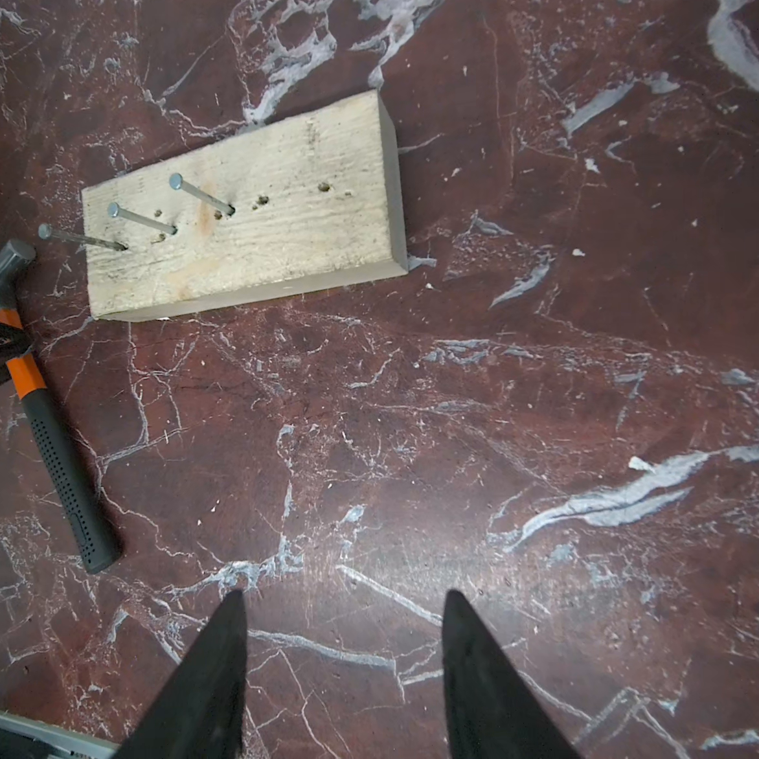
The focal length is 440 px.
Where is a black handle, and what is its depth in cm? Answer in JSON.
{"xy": [90, 525], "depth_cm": 32.1}
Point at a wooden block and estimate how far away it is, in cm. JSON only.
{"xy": [306, 177], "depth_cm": 22.9}
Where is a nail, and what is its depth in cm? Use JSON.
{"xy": [177, 180], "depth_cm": 20.3}
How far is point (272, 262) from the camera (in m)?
0.236
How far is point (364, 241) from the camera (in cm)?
21.8
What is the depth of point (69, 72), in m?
0.343
